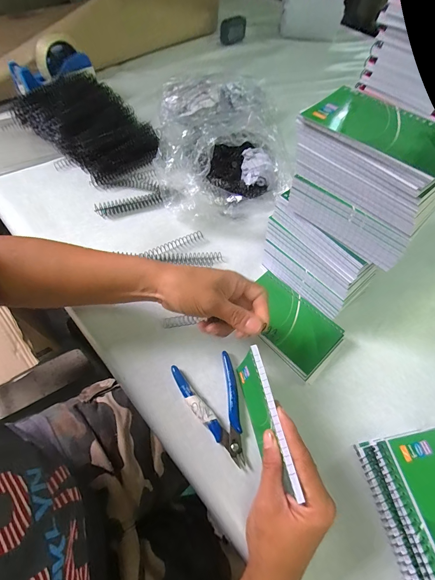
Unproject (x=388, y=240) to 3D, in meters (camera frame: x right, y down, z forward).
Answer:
(0.165, -0.048, 0.271)

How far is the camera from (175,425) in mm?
307

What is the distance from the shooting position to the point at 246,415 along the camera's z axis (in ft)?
1.04

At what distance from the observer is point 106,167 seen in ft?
1.66

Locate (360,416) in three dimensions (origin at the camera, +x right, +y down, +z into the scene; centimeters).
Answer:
(16.7, 14.7, 32.7)

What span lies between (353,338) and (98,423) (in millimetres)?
374

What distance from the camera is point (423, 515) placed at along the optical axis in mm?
244

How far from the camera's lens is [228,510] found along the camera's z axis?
0.28 metres

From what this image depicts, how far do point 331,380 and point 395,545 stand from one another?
15.3 centimetres

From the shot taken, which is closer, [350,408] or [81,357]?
[350,408]

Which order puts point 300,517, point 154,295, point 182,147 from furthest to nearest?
1. point 182,147
2. point 154,295
3. point 300,517

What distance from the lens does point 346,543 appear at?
0.865 feet

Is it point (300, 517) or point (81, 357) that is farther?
point (81, 357)

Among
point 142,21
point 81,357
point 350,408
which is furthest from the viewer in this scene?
point 81,357

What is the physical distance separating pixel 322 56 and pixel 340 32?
0.10m

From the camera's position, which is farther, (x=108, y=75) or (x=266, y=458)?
(x=108, y=75)

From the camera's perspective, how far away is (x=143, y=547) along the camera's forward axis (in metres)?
0.35

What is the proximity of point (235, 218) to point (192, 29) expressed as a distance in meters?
0.69

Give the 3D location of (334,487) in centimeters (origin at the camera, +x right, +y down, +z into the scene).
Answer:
(12.0, 20.2, 28.9)

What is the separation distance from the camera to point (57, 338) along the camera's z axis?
2.586 feet

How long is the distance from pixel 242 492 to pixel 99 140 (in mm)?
567

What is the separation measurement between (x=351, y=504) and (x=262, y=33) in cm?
118.5

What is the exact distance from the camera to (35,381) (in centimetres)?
109.0
